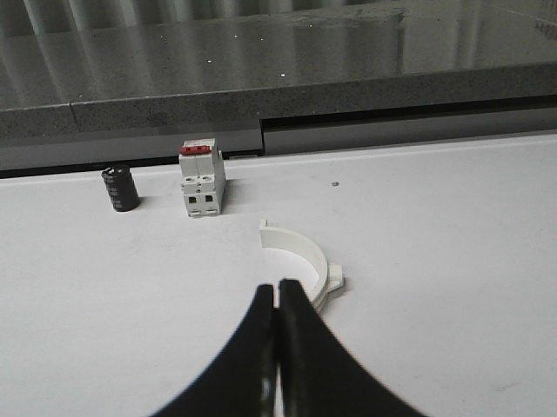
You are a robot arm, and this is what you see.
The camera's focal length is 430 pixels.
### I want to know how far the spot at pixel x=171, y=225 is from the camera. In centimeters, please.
45.5

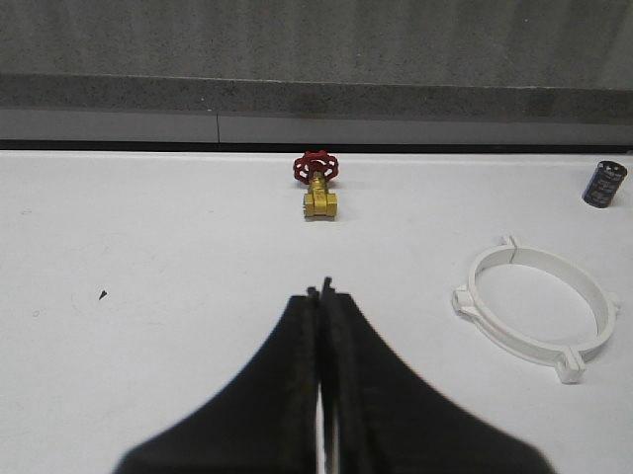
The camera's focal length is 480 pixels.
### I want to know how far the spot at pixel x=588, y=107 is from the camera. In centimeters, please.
61.2

